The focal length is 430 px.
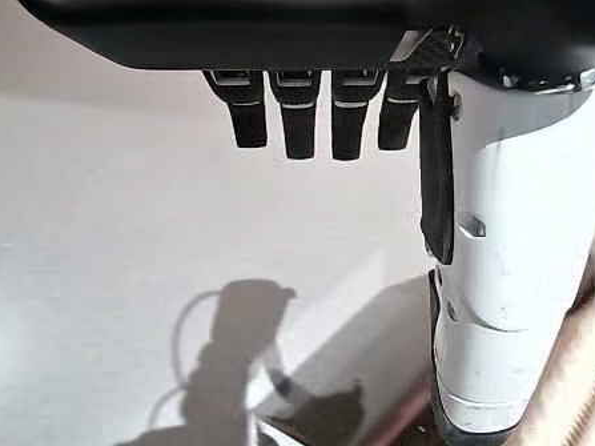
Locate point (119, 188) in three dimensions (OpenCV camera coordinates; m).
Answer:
(-0.266, -0.053, 0.661)

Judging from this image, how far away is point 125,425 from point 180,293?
0.162 m

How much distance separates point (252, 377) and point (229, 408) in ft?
0.142

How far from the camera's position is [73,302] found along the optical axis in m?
0.592

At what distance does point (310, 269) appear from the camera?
25.72 inches

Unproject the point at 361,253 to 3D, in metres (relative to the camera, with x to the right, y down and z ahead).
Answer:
(0.100, 0.048, 0.676)

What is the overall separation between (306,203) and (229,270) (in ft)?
0.534

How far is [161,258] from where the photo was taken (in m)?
0.627

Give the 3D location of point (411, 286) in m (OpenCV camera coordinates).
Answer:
(0.178, 0.099, 0.670)

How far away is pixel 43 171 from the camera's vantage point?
0.656 metres

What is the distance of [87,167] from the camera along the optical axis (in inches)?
26.27

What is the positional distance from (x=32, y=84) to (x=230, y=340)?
52.4 cm

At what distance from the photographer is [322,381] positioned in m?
0.593

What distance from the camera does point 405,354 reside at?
2.054ft

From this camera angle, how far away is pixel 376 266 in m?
0.671

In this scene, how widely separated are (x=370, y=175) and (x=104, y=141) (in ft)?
1.426

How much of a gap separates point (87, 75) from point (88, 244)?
0.307 meters

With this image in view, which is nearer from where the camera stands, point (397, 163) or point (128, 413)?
point (128, 413)

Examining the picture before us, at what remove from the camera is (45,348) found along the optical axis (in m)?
0.567
